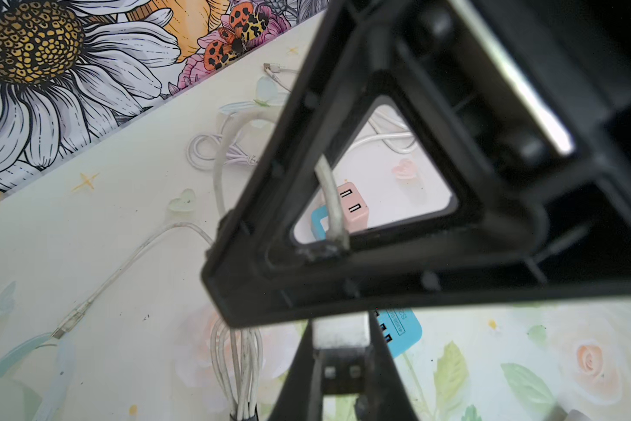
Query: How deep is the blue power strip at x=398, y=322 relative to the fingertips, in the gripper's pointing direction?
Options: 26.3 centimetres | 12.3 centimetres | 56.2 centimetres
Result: 12.3 centimetres
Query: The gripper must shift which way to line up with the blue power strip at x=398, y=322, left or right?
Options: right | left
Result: right
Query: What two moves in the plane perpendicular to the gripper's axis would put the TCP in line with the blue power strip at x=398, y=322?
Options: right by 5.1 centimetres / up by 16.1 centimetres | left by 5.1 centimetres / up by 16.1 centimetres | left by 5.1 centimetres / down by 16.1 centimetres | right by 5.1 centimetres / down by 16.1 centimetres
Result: right by 5.1 centimetres / down by 16.1 centimetres
